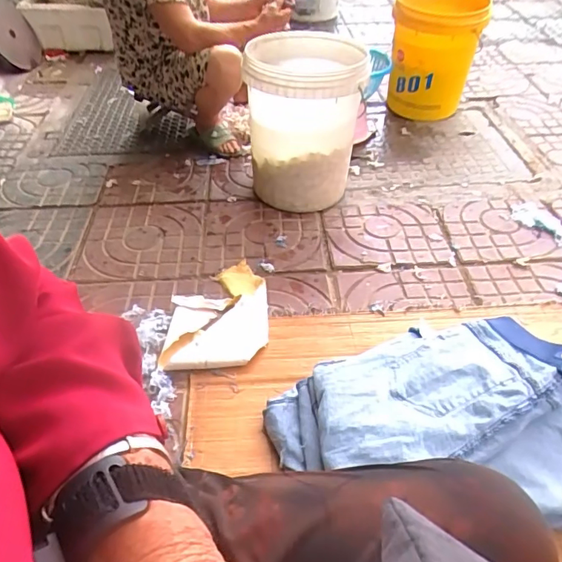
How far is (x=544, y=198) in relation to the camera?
4.259 ft

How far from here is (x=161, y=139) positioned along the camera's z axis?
1494mm

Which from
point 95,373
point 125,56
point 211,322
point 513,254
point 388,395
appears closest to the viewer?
point 95,373

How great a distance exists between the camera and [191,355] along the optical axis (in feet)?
3.110

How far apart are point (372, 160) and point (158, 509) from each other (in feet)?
4.662

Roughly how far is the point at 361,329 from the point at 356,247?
260mm

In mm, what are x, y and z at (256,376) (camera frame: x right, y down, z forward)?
(-47, 185, 931)

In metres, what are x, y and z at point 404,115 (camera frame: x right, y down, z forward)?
(0.414, -0.555, 1.628)

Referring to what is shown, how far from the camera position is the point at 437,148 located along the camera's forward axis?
1.523m

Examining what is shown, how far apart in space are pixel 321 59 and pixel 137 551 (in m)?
1.189

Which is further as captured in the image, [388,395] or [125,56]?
[125,56]

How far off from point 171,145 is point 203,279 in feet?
1.876

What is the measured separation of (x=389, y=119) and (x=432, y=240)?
634 mm

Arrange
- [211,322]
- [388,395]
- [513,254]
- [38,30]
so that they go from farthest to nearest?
[38,30], [513,254], [211,322], [388,395]

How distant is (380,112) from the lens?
5.633ft

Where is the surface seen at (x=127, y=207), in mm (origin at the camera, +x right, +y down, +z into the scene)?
(-410, -197, 1295)

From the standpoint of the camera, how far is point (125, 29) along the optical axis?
1175 millimetres

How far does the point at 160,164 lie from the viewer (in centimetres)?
145.8

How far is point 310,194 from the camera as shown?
126.7 cm

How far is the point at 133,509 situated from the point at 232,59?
1.061 meters

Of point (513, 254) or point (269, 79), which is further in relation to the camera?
point (513, 254)

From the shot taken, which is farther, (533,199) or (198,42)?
(533,199)

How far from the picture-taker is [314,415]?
0.797m
